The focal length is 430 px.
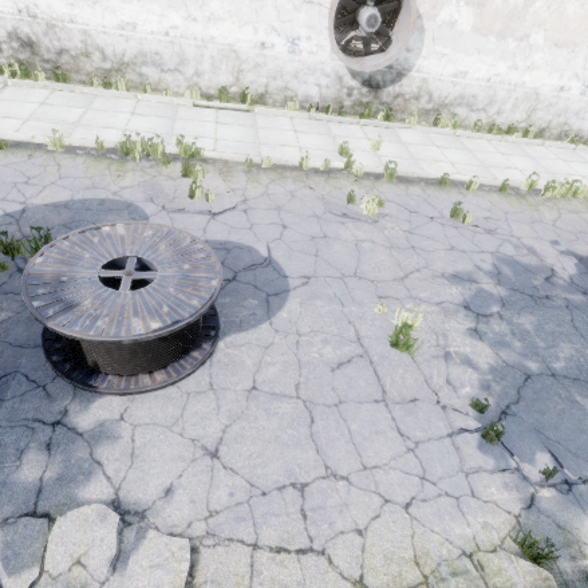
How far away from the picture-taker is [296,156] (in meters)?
10.1

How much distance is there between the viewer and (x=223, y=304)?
596 centimetres

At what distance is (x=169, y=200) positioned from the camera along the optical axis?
7786 mm

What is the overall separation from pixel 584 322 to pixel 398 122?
8461mm

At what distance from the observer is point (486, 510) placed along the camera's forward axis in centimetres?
425

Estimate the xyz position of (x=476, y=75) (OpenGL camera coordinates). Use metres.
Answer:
(5.25, 6.27, -12.48)

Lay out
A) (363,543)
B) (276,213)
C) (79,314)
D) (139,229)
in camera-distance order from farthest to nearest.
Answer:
(276,213), (139,229), (79,314), (363,543)

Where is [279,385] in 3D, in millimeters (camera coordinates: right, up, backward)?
(-173, -1085, -5060)

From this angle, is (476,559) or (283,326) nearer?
(476,559)

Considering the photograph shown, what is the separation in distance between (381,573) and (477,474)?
1.57m

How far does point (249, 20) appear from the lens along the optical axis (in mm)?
10991

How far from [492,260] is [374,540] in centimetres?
572

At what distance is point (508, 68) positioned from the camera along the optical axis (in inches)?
491

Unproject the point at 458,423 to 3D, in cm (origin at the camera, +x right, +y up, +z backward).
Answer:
(193, -153, -496)

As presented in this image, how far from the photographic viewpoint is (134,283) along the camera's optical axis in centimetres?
536

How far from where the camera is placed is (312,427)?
469cm

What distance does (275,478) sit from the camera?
13.8 ft

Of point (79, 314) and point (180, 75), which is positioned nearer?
point (79, 314)

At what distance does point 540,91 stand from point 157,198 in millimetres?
12013

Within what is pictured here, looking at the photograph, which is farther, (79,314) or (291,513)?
(79,314)

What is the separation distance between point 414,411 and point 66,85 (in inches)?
447

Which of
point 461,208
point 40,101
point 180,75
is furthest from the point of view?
point 180,75

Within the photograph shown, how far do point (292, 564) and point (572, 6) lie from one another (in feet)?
48.5
